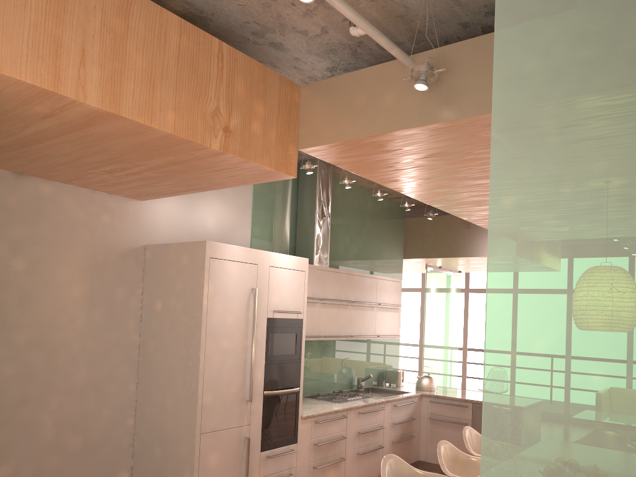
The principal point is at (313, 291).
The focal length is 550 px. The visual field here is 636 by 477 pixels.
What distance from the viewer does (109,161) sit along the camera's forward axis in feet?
10.4

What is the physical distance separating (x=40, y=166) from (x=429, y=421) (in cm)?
497

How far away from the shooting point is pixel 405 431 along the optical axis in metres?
6.32

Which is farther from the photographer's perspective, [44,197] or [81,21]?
[44,197]

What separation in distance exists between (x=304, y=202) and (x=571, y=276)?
4.47m

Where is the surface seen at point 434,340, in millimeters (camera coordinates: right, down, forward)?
(1889, 758, 8599)

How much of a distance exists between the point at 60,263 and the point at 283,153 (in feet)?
5.86

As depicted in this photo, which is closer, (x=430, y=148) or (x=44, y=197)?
(x=430, y=148)

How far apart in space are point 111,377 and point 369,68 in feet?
9.35

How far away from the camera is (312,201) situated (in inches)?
223

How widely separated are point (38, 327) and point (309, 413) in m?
2.34

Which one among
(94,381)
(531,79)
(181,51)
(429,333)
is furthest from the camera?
(429,333)

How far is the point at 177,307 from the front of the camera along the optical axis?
4.07 meters

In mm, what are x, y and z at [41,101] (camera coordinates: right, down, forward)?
(-1132, -792, 2282)

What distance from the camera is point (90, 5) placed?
2287mm

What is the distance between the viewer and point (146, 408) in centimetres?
422

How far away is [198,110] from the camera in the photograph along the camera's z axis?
9.02ft

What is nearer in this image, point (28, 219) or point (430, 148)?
point (430, 148)

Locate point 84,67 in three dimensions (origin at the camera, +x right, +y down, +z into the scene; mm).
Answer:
(-949, -929, 2271)

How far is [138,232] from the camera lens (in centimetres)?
430

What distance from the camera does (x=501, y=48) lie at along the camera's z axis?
155 cm

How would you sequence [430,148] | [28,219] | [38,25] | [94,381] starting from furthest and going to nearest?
1. [94,381]
2. [28,219]
3. [430,148]
4. [38,25]

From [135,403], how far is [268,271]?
1476mm
